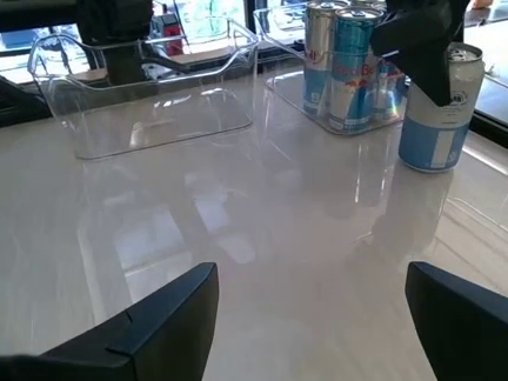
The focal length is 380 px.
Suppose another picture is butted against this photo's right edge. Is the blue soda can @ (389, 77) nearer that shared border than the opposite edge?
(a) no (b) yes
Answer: (b)
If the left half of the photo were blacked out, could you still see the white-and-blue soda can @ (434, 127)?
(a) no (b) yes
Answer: (b)
